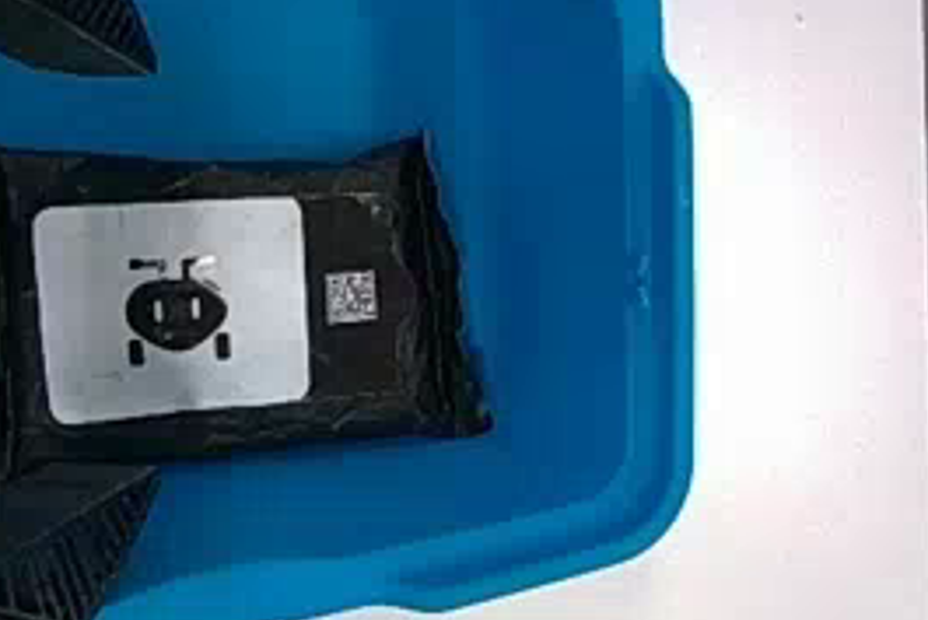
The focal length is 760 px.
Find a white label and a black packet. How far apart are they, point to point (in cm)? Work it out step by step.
White label: at (169, 278), depth ≈ 20.3 cm
Black packet: at (208, 313), depth ≈ 20.7 cm
Offset in the image plane ≈ 1.3 cm
Depth offset = 20.7 − 20.3 = 0.4 cm
Distance = √(offset in the image plane² + depth offset²) = √(1.3² + 0.4²) = 1.4 cm
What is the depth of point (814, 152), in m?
0.299
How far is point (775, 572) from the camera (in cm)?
30.3
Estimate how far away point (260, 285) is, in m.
0.209
